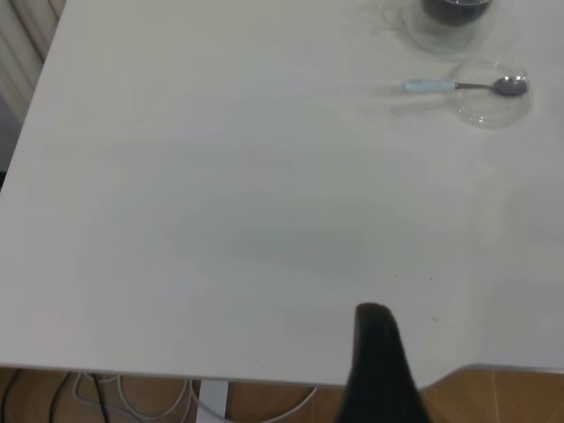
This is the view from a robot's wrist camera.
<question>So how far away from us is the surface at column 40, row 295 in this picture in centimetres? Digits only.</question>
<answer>48.0</answer>
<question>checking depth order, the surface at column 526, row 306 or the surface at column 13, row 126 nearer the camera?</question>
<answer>surface at column 526, row 306</answer>
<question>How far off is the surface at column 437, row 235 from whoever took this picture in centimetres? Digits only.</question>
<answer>50.0</answer>
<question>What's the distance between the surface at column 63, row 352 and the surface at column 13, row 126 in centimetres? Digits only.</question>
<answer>40.8</answer>
